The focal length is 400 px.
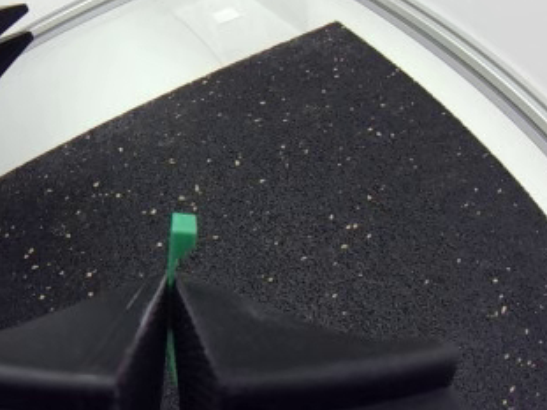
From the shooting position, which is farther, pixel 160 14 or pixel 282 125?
pixel 160 14

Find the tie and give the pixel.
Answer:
(183, 233)

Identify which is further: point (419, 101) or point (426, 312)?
point (419, 101)

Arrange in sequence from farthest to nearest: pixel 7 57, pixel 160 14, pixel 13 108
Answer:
pixel 160 14
pixel 13 108
pixel 7 57

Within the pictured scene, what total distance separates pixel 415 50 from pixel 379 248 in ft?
1.05

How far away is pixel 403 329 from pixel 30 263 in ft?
1.22

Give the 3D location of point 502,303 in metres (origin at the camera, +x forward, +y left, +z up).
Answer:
(0.312, -0.212, -0.089)

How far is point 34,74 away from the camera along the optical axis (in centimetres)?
58.4

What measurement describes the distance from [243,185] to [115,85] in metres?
0.28

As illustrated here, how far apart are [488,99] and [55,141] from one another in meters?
0.58

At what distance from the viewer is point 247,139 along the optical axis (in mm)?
434

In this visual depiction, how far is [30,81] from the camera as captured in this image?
571mm

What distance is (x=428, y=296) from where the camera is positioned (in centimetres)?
32.5

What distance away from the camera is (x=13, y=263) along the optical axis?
36.7 centimetres

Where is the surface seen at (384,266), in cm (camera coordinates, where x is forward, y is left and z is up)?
(34.4, -10.0, -5.4)

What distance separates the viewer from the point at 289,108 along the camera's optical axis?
1.489 ft

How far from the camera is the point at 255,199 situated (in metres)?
0.39

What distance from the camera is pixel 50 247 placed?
1.233ft
